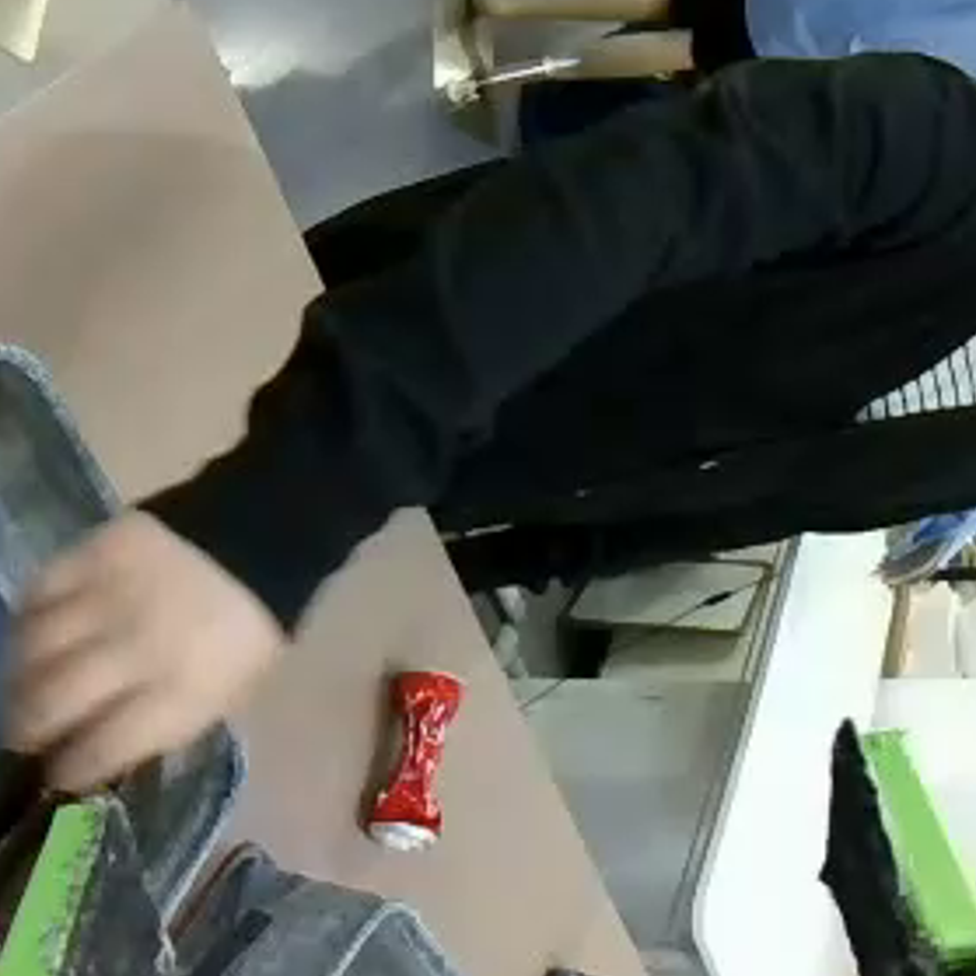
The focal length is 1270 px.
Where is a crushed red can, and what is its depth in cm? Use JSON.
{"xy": [404, 816], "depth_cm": 86.0}
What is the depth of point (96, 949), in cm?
11.9
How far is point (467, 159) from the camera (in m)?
2.800
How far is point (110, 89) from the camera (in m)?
0.699
